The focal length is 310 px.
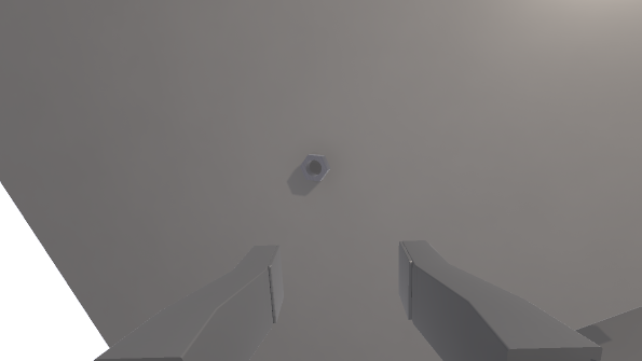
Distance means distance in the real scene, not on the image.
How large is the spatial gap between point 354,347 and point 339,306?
0.052 m

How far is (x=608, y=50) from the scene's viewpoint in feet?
0.818

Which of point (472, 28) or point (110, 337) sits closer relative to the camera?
point (472, 28)

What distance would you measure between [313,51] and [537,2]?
0.199 metres

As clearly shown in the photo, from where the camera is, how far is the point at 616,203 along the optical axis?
26.4 centimetres

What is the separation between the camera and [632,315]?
0.527 metres

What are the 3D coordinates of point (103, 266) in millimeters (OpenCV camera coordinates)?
(-290, 115, 419)

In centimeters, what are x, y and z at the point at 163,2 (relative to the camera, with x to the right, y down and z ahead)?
(-16.9, -19.2, 33.9)

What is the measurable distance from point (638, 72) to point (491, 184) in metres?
0.142

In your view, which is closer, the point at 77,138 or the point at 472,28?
the point at 472,28

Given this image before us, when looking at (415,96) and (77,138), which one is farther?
(77,138)

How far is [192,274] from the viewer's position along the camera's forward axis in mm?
386

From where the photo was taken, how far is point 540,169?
0.275 m

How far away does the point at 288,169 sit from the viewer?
33.4cm

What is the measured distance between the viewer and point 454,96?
28.3 centimetres

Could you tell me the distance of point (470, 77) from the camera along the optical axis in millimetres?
277

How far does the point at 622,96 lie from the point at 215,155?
38.8cm
